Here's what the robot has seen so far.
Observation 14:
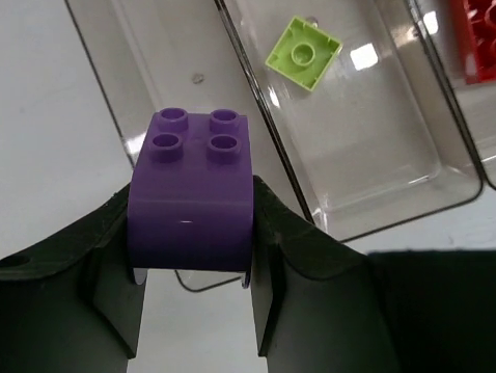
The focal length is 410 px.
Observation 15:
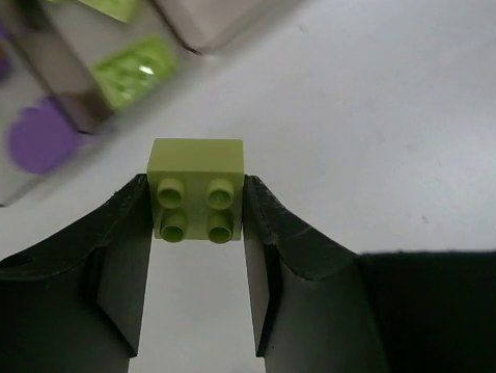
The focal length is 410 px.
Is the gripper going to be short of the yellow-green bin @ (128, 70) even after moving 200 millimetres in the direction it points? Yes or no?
no
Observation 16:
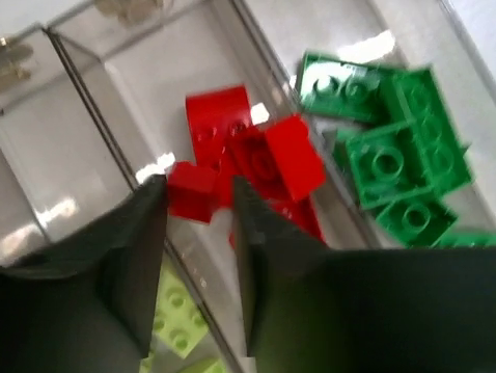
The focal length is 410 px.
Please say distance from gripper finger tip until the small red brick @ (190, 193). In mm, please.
6
